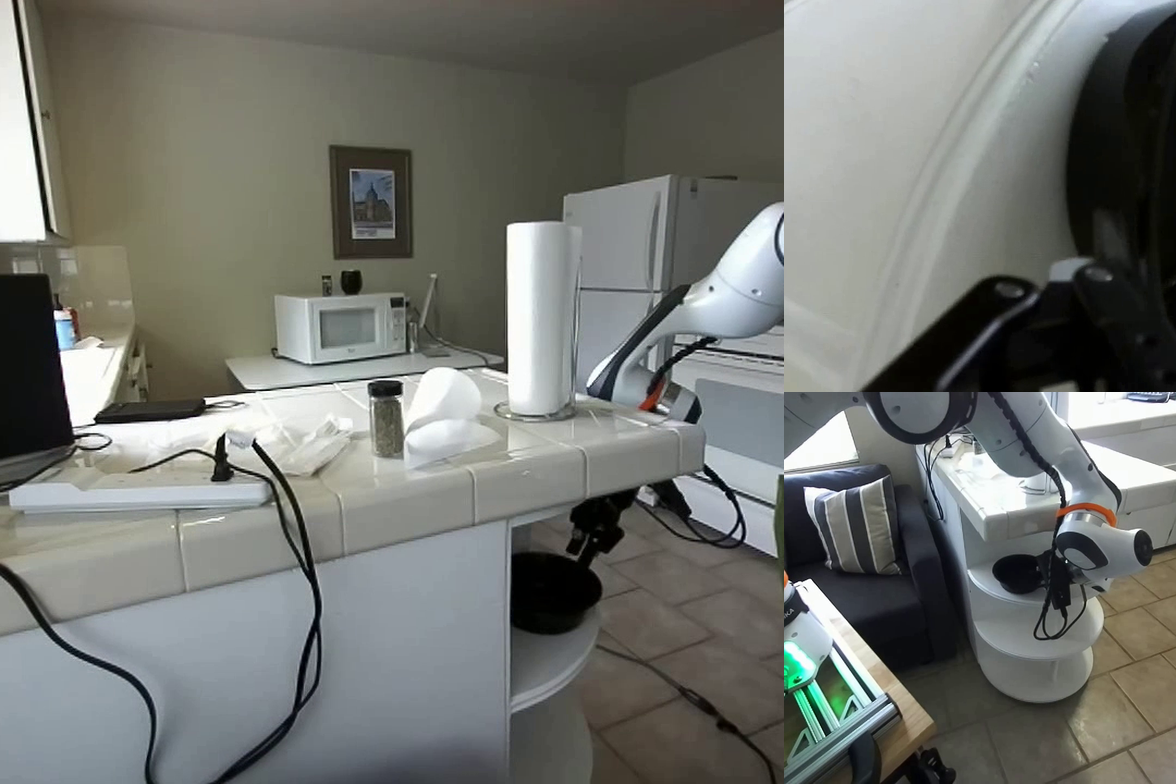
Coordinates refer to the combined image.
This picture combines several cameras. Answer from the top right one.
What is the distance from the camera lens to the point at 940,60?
1.614ft

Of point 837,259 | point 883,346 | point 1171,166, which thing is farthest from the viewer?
point 837,259

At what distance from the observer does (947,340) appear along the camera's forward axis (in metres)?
0.105

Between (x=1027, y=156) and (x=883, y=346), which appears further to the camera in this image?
(x=1027, y=156)

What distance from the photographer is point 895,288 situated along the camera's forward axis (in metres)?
0.177

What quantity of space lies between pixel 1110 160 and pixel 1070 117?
0.029m

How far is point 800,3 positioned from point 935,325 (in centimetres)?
35.7

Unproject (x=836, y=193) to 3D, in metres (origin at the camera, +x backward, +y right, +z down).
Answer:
(-0.452, -0.102, -0.002)

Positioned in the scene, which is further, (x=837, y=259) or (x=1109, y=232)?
(x=837, y=259)

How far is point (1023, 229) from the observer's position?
0.682ft

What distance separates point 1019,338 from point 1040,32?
0.413ft

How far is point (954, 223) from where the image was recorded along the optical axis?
185 mm

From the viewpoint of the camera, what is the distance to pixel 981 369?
10.2cm

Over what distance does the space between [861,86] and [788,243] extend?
0.122 metres

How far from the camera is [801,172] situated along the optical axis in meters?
0.432

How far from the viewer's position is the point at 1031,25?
20.8 centimetres

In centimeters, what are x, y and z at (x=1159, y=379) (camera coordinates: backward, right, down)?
(-8.4, 2.6, 2.7)
